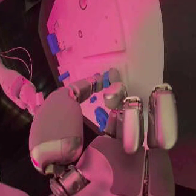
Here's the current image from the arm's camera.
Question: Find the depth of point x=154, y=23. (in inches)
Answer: 2.4 in

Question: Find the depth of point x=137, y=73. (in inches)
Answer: 4.3 in

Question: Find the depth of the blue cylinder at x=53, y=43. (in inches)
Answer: 9.1 in

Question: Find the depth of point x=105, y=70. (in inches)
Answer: 5.8 in

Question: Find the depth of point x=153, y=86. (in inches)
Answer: 3.9 in

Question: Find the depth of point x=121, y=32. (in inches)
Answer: 3.6 in

